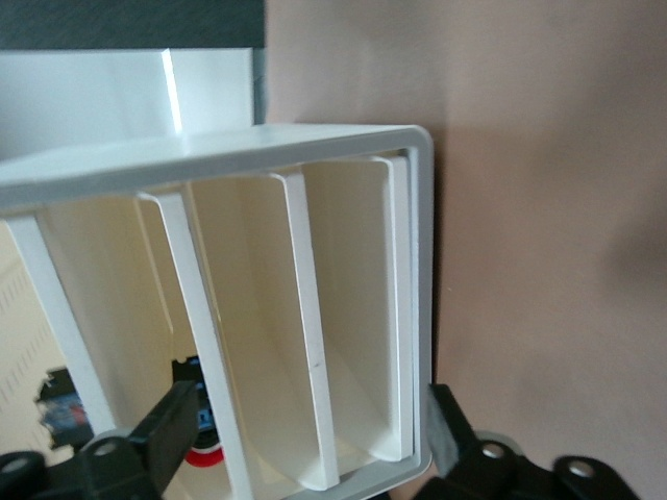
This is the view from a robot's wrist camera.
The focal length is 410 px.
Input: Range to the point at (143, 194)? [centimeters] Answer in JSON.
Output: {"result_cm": 20}
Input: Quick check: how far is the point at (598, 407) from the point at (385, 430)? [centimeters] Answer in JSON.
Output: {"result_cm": 20}
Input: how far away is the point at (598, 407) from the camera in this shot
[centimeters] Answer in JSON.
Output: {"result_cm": 18}
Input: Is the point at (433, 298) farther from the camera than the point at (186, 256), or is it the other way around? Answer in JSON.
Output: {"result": "point at (433, 298)"}
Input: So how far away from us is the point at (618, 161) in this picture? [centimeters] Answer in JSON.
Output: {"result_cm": 15}
